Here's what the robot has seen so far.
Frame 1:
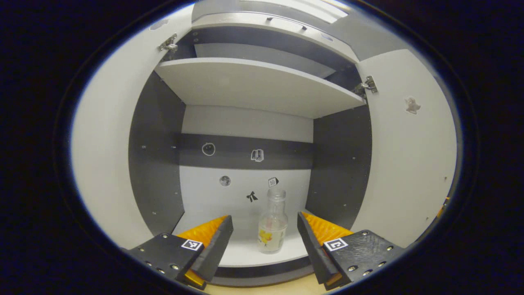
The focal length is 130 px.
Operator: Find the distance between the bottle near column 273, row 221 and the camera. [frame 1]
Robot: ~22.8 centimetres
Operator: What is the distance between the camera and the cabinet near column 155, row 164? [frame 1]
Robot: ~21.6 centimetres
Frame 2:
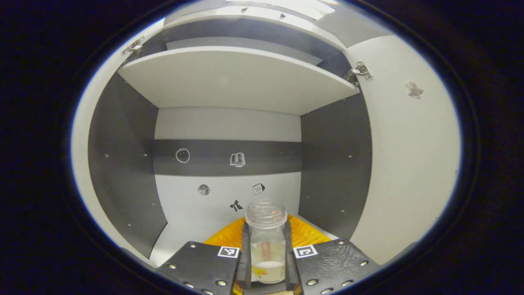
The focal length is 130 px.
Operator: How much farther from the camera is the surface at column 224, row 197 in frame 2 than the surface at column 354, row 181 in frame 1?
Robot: 6.8 centimetres
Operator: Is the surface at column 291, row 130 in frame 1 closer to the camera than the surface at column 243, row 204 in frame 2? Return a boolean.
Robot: false
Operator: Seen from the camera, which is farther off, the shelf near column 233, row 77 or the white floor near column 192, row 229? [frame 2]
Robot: the white floor
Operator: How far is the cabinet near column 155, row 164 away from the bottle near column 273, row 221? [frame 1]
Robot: ~28.7 centimetres
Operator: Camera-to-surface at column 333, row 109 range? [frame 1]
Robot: ~35.7 centimetres
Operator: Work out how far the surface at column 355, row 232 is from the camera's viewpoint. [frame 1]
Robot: ~22.0 centimetres
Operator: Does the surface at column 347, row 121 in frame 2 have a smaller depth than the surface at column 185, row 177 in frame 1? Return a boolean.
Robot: true
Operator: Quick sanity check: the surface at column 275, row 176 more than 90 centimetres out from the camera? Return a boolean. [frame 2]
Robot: false
